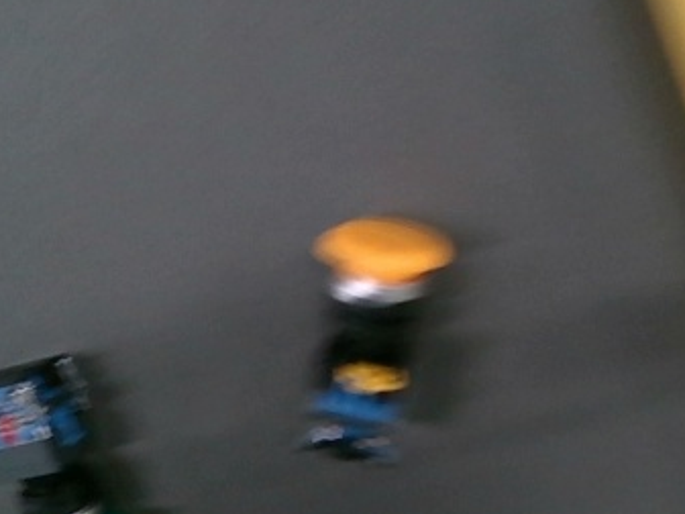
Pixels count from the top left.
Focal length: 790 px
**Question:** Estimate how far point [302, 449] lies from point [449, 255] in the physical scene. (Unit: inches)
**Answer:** Around 4in.

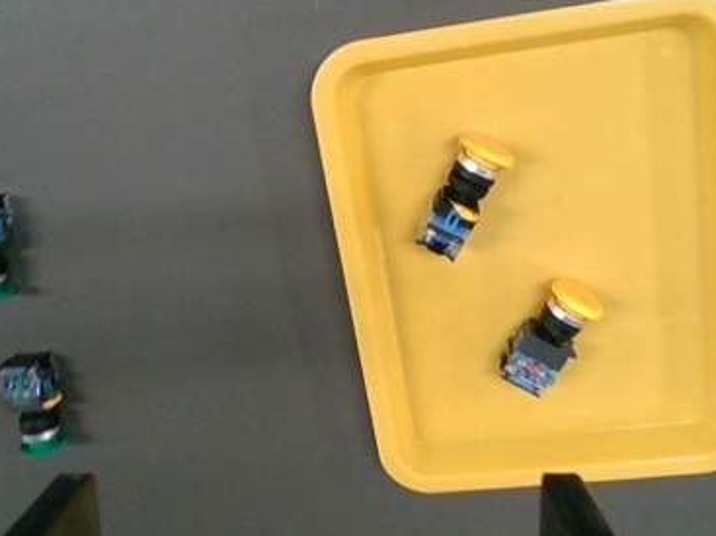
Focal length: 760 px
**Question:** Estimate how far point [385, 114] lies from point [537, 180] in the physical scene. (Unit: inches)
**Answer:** Around 4in.

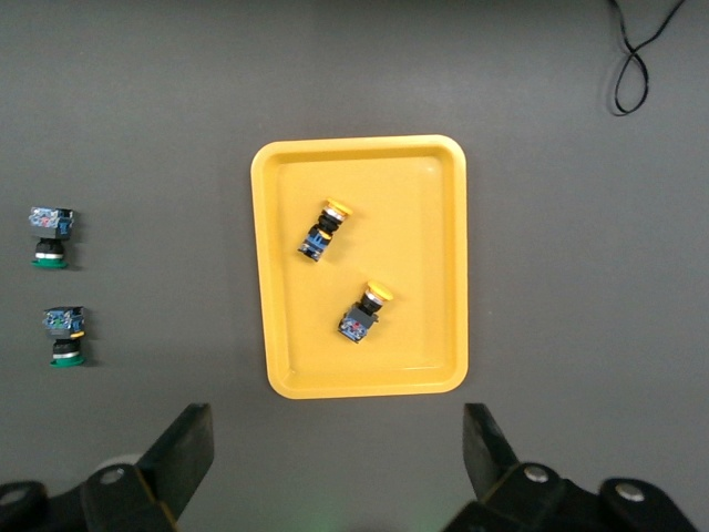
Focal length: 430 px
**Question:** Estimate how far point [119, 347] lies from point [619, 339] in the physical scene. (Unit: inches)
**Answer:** Around 27in.

